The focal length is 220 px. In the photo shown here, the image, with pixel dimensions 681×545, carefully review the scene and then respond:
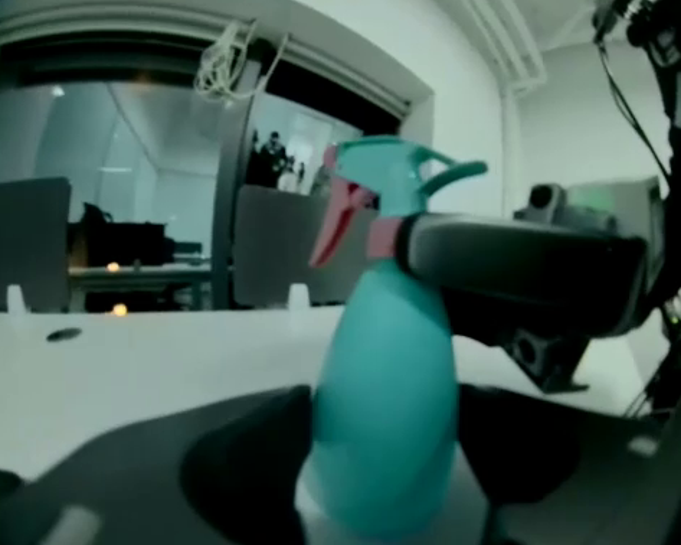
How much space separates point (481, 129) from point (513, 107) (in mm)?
781

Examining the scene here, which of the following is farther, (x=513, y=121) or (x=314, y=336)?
(x=513, y=121)

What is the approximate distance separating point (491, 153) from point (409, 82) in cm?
85.0

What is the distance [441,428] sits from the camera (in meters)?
0.076

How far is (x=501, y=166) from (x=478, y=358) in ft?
5.858

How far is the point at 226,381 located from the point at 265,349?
0.273ft

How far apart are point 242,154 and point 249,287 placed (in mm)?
580

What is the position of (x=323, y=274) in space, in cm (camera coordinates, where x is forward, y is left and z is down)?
(50.6, 4.0, 0.5)

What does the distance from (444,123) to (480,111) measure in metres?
0.596

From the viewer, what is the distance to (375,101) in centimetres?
91.1

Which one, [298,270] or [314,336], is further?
[298,270]

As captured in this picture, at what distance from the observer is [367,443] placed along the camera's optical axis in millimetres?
70

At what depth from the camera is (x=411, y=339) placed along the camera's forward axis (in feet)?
0.252

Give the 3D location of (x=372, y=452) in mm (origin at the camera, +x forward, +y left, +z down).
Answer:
(69, -9, 70)

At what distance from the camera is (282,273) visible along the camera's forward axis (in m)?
0.465

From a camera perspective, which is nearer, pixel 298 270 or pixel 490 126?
pixel 298 270

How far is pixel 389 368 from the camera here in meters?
0.075

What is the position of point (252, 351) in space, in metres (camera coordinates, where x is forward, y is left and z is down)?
(0.280, 0.120, 0.103)

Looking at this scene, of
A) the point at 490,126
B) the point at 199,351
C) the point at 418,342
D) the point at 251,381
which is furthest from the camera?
the point at 490,126

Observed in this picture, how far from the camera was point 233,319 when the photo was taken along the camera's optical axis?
0.398 meters

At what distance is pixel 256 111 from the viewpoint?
30.03 inches

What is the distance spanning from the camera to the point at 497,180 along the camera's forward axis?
4.192ft

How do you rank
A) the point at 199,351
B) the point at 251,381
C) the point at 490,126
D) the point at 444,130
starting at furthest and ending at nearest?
the point at 490,126
the point at 444,130
the point at 199,351
the point at 251,381
